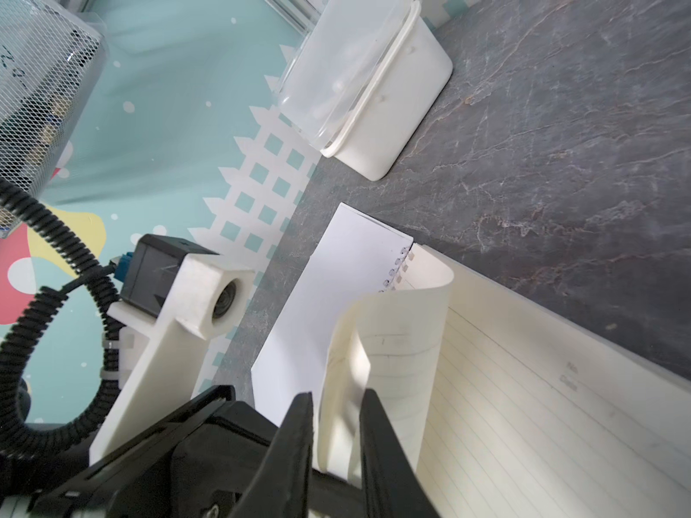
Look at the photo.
Prompt: How far is the point at (107, 488) from me, looking through this camera?
Response: The depth of the point at (107, 488) is 9.2cm.

Prompt: For this image, determine the depth of the point at (188, 254).
Response: The range from the camera to the point at (188, 254) is 12.1cm.

Prompt: How far is it from the point at (442, 140) over to the point at (254, 134)?
Response: The point at (442, 140) and the point at (254, 134) are 38.9cm apart.

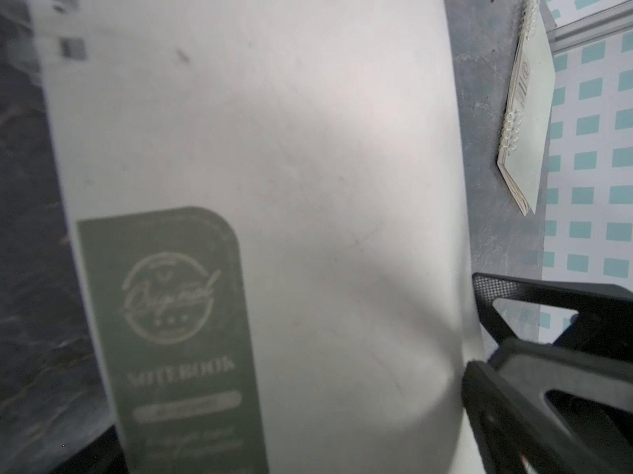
Prompt: How far is the point at (603, 220) from me, looking through this camera?
Response: The depth of the point at (603, 220) is 45.7cm.

Prompt: For this image, determine the depth of the point at (487, 235).
Response: The range from the camera to the point at (487, 235) is 28.0cm.

Prompt: How far is it from the point at (602, 173) over to the point at (603, 220)?
Response: The point at (602, 173) and the point at (603, 220) are 7.9cm apart.

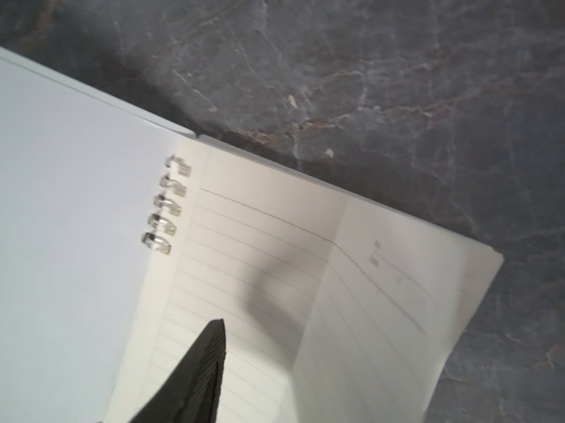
Prompt: How far is the point at (378, 169) from me, looking through this camera?
Response: The depth of the point at (378, 169) is 11.5cm.

Prompt: For this image, determine the depth of the point at (536, 75).
Response: The range from the camera to the point at (536, 75) is 10.5cm.

Prompt: How far is it from the point at (378, 169) over to the point at (305, 47)?
Response: The point at (378, 169) and the point at (305, 47) are 6.7cm apart.

